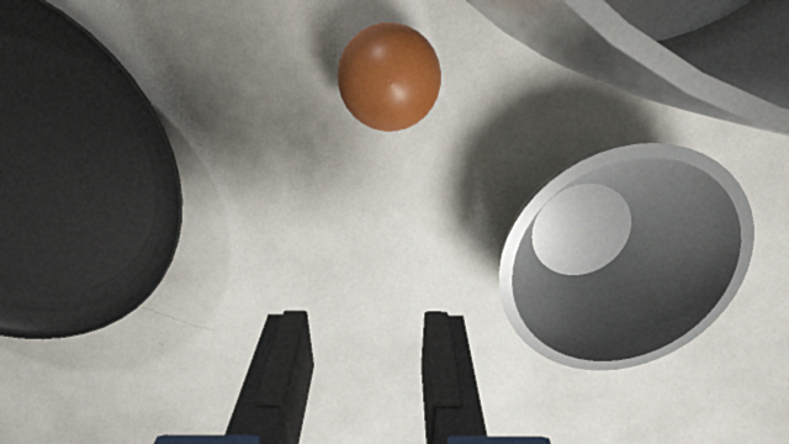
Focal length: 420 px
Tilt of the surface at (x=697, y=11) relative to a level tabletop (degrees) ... 0°
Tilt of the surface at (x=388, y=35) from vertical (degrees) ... 39°
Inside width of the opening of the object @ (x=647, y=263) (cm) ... 8.9 centimeters
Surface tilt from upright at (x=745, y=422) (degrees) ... 90°
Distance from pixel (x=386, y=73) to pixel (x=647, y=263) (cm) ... 14.9 centimeters
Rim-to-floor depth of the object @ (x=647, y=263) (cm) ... 3.9 centimeters
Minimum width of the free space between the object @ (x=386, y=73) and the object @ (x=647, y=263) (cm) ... 5.0 centimeters
